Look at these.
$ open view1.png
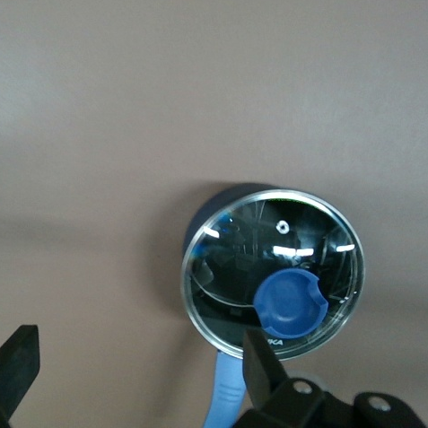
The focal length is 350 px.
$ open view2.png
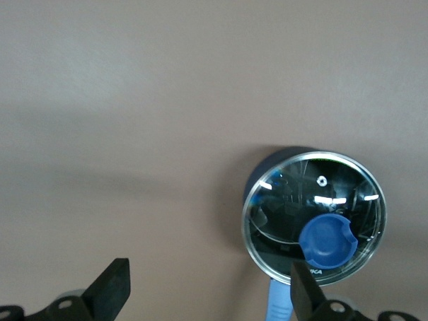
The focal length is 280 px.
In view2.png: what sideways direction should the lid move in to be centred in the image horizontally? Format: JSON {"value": "left"}
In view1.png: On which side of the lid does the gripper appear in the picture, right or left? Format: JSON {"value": "left"}
